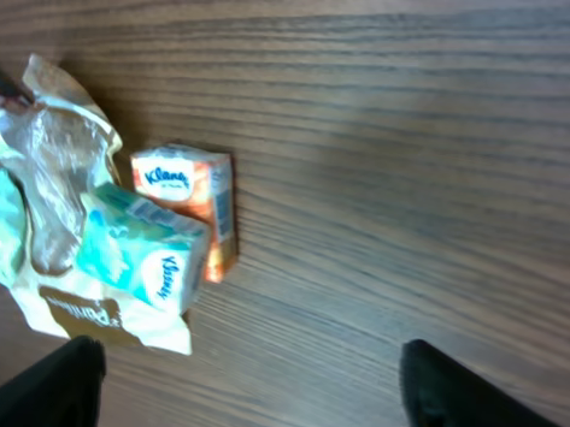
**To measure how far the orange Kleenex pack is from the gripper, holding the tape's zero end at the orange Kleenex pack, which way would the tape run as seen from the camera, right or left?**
right

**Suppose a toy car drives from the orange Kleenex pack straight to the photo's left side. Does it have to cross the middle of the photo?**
no

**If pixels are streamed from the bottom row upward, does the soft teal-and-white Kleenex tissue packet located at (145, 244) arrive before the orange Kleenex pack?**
yes

